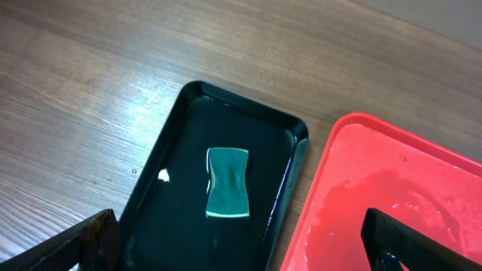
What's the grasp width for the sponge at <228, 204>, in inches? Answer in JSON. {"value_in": 1.8}
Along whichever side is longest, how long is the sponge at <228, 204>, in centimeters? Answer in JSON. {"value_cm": 8.9}
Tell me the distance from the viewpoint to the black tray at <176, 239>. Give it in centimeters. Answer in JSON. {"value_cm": 32.6}
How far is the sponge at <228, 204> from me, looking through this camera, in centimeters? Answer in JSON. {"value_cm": 31.5}
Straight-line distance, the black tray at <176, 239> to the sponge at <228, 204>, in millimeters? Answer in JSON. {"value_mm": 87}
